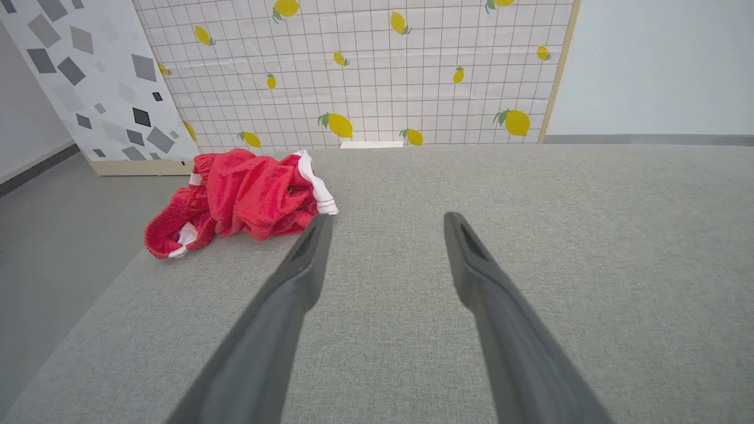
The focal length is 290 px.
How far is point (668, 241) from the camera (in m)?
0.272
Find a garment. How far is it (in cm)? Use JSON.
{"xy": [255, 195], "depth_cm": 29.0}
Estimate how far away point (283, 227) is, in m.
0.311
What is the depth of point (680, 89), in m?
0.943
